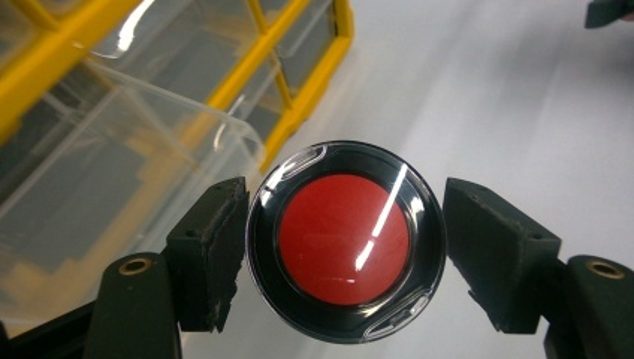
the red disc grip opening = 3 centimeters
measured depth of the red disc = 8 centimeters
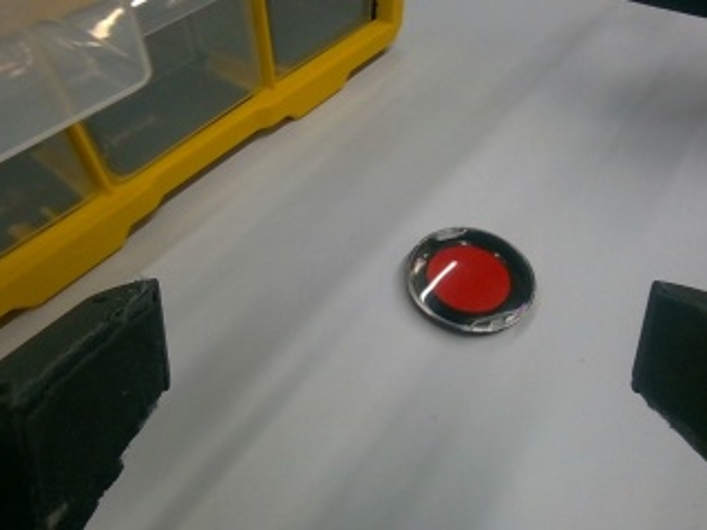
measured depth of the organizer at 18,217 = 22 centimeters
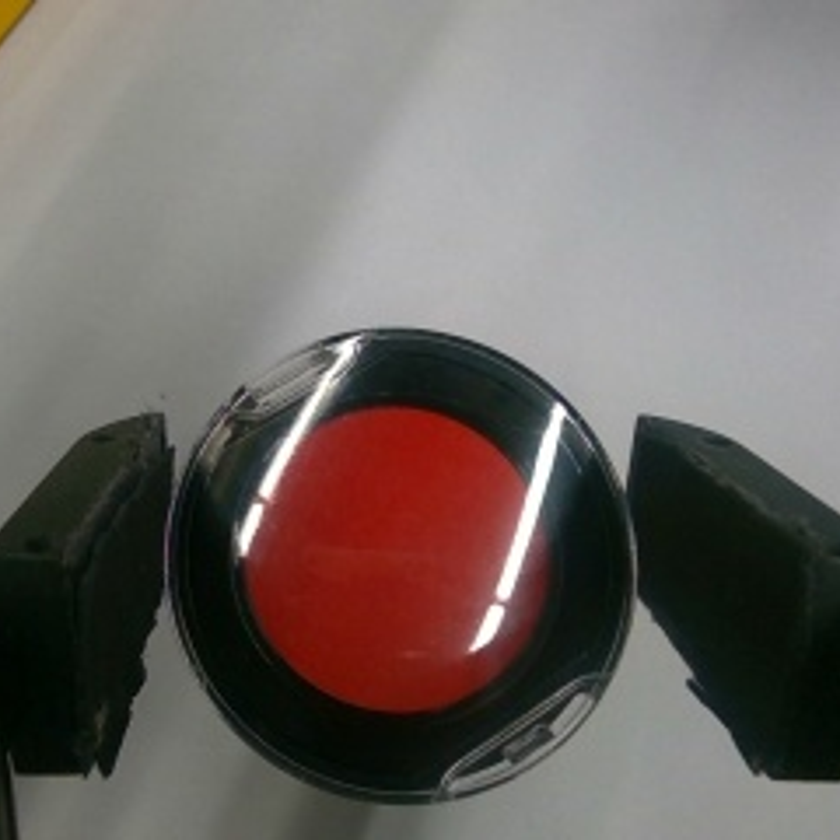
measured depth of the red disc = 8 centimeters
